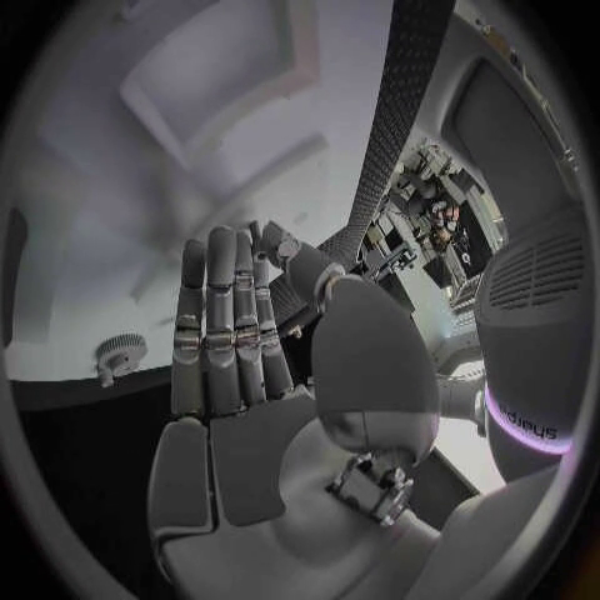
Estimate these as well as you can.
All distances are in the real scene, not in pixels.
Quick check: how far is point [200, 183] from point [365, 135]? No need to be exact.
My estimate is 13 cm.
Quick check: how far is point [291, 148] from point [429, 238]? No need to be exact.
My estimate is 304 cm.
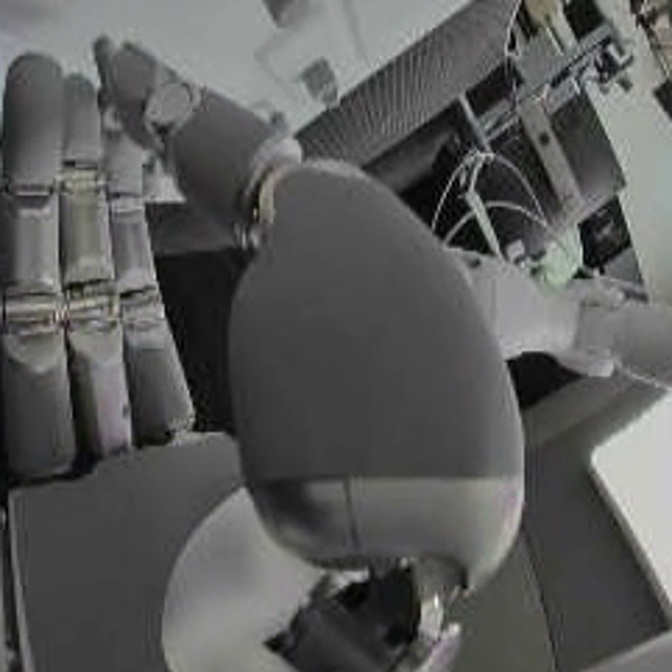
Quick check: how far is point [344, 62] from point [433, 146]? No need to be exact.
My estimate is 142 cm.
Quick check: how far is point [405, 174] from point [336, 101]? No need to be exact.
My estimate is 146 cm.
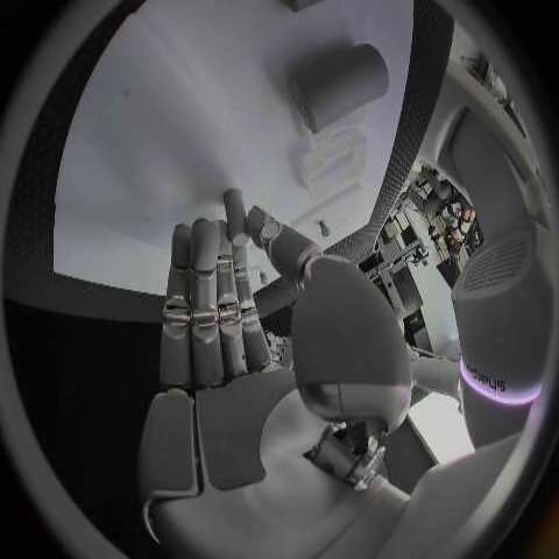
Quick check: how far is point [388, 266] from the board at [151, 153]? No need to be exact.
My estimate is 150 cm.
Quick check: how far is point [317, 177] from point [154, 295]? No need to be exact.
My estimate is 28 cm.
